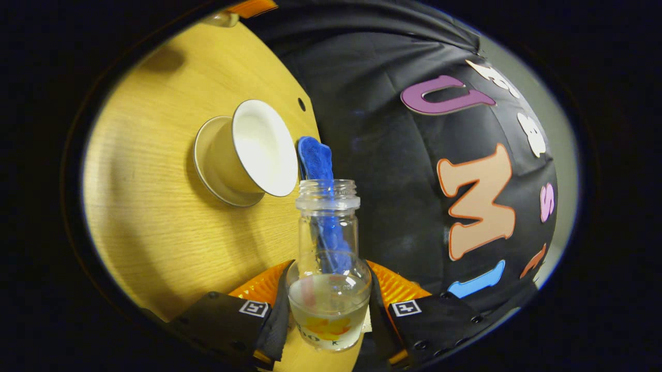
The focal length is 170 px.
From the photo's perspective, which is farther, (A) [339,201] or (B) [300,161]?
(B) [300,161]

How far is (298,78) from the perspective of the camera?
1.707 ft

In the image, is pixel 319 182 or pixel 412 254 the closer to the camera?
pixel 319 182

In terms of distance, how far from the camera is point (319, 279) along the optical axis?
0.097m

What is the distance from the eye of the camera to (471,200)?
0.427 m

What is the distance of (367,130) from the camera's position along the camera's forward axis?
1.848 feet

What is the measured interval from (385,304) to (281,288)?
69 mm

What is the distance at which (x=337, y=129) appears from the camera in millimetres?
588

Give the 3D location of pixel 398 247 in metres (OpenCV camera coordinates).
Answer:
(0.235, 0.228, 0.517)

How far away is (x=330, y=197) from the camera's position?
104 millimetres

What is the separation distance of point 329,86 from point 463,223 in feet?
2.462

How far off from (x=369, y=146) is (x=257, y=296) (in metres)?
0.588

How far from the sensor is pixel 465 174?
0.440m

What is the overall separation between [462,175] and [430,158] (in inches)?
5.52

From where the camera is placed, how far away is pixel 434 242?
1.543 feet

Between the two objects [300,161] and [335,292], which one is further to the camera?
[300,161]

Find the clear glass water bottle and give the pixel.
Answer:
[328,258]

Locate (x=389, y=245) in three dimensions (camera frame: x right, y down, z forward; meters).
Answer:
(0.205, 0.221, 0.530)
